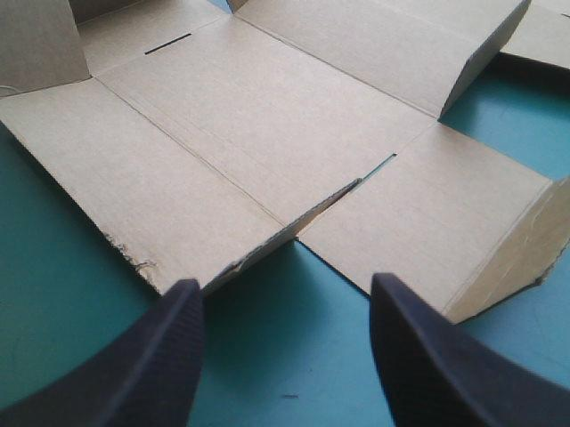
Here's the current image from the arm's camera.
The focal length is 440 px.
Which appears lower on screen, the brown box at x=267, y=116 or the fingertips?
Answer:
In the picture, the fingertips appear lower than the brown box at x=267, y=116.
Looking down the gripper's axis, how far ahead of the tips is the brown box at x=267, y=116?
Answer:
It's 0.288 metres.
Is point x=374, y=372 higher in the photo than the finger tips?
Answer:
No.
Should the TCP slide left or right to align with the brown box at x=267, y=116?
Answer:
I'd say left.
